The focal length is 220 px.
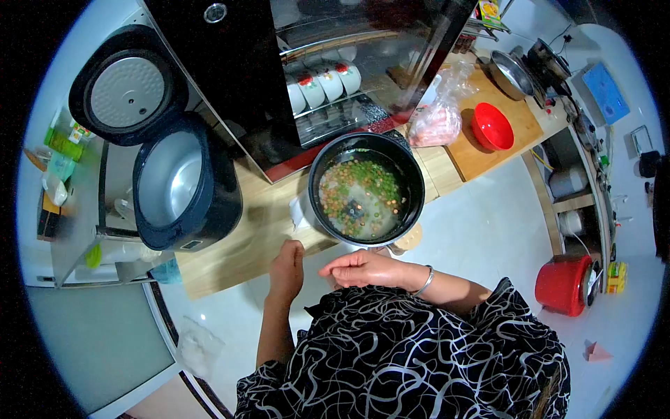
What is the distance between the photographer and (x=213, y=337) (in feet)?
3.58

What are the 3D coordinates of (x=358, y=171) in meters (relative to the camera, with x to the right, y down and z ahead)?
(0.035, -0.095, 0.523)

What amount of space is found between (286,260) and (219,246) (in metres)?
0.32

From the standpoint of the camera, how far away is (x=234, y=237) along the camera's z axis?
52.7 centimetres

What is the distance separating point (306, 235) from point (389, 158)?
0.926ft

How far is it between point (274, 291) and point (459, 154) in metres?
0.62

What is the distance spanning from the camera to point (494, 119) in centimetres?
58.1

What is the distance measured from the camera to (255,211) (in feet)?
1.76

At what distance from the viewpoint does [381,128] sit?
600mm

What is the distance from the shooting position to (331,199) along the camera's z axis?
0.51 metres

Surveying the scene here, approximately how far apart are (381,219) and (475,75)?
0.91 meters

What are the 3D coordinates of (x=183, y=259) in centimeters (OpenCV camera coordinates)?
(-49.4, 15.0, 50.9)

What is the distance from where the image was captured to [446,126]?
21.27 inches

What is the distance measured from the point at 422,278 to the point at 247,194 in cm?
47.0

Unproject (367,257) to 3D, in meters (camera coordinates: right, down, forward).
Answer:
(0.034, 0.069, 0.311)

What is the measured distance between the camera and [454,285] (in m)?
0.30

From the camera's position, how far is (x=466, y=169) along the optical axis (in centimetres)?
57.8

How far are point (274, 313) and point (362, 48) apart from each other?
2.298ft
